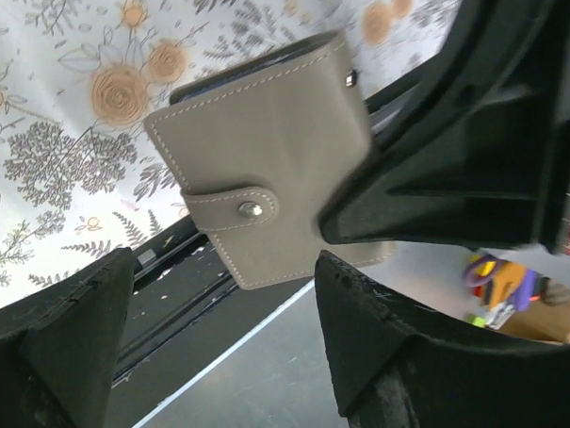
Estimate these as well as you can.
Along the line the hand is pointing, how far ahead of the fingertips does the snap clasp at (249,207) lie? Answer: About 28 mm.
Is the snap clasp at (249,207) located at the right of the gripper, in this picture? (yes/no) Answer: Yes.
